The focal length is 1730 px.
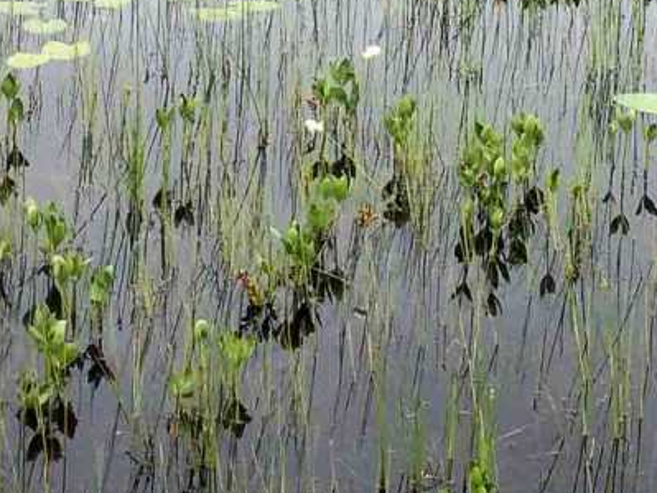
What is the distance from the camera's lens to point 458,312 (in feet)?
14.9

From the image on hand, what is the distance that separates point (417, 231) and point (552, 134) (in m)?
0.92

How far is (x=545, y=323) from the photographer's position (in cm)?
451

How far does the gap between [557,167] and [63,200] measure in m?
1.50

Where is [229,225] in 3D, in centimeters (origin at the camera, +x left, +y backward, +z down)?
(28, -489, -6)

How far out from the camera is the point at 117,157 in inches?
211

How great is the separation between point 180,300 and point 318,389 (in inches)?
22.0

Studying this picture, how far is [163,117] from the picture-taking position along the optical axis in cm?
514

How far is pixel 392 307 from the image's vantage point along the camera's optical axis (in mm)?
4552

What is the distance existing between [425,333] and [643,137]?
1.67m

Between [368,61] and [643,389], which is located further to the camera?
[368,61]

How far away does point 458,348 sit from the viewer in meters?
4.35

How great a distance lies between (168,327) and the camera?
4396mm

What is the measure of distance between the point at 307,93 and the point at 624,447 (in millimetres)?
2328

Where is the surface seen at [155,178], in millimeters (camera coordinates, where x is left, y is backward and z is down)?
(528, -5267, -206)

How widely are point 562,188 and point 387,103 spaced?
91 cm

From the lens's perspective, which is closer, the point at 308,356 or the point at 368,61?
the point at 308,356

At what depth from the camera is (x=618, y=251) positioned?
16.1 ft

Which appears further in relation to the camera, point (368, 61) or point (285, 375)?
point (368, 61)

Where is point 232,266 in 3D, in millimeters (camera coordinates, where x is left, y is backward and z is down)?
(261, -4729, 54)

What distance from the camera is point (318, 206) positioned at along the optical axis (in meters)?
4.67
